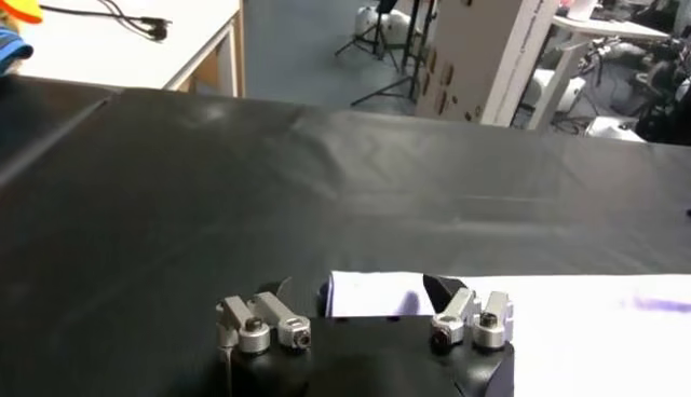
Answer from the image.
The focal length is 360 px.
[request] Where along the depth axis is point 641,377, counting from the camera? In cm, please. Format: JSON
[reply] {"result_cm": 21.3}
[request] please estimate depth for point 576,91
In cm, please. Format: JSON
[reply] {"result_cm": 253.8}
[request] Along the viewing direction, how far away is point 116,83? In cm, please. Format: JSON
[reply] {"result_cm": 43.7}
